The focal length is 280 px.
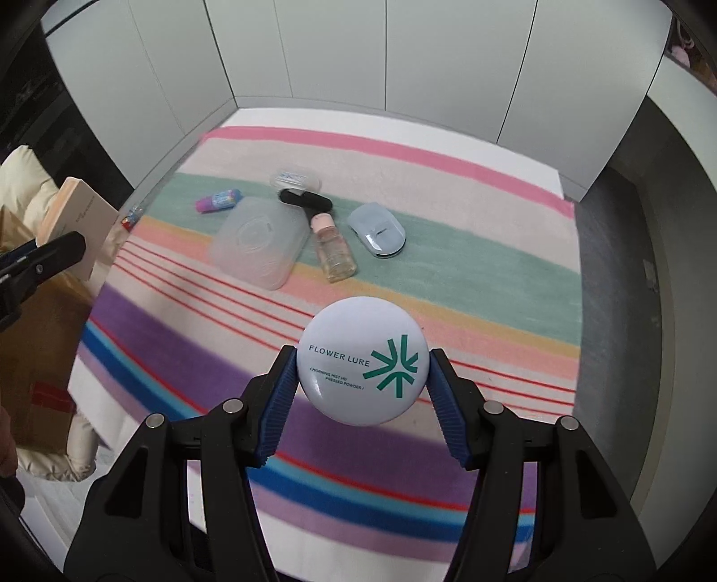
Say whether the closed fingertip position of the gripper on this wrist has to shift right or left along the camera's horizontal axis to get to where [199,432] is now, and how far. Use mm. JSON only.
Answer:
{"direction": "left", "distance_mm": 50}

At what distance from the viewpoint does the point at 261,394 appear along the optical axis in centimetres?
8.1

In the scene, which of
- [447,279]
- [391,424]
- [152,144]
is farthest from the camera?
[152,144]

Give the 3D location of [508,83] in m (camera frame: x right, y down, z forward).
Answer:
(0.488, -0.653, 0.630)

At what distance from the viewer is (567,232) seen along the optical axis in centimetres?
25.4

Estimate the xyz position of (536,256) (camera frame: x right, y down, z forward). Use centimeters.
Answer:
(18.2, -2.7, 24.2)

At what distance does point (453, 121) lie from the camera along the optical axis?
881 millimetres

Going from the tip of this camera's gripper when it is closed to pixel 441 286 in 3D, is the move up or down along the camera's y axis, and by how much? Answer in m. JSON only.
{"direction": "up", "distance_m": 0.033}

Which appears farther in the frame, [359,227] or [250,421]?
[359,227]

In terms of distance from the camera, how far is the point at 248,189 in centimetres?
29.3

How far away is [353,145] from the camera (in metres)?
0.318

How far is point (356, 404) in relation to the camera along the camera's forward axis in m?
0.101

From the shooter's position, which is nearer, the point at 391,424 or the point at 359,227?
the point at 391,424

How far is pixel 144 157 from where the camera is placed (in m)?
0.867

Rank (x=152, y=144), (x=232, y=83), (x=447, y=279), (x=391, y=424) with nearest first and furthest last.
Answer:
(x=391, y=424)
(x=447, y=279)
(x=152, y=144)
(x=232, y=83)

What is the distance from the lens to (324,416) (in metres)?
0.191

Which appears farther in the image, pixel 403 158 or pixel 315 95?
pixel 315 95

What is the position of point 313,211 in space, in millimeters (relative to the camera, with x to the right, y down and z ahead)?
(-43, -65, 247)

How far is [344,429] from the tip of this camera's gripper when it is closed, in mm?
93

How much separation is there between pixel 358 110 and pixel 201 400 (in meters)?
1.179

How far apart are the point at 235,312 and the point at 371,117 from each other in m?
0.317

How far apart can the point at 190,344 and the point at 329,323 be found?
180 millimetres

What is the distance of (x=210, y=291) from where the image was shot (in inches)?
9.38

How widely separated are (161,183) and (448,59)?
1302 mm

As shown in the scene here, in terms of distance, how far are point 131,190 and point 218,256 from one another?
117.7 cm

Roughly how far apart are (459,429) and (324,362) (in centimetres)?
5.8

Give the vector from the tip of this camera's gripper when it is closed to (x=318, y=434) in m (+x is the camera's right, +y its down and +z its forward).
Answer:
(-0.032, 0.078, 0.055)
